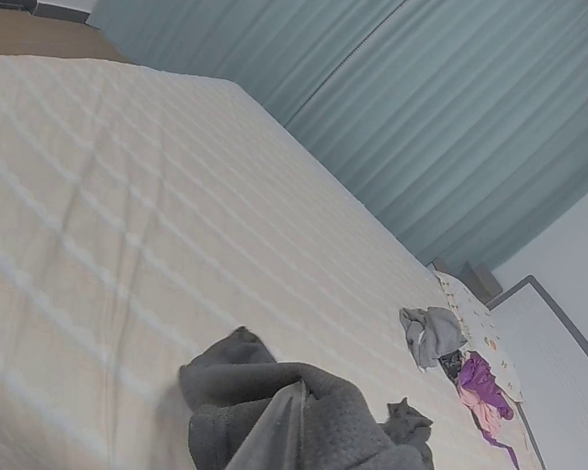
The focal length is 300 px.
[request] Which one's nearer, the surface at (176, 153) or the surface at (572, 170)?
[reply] surface at (176, 153)
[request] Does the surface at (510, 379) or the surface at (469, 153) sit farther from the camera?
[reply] surface at (469, 153)
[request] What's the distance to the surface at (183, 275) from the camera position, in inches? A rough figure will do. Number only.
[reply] 16
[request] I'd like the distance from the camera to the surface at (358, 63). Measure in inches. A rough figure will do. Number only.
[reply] 60
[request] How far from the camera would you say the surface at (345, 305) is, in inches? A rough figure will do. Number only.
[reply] 26
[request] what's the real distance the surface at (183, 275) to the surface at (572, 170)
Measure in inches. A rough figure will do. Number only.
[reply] 90
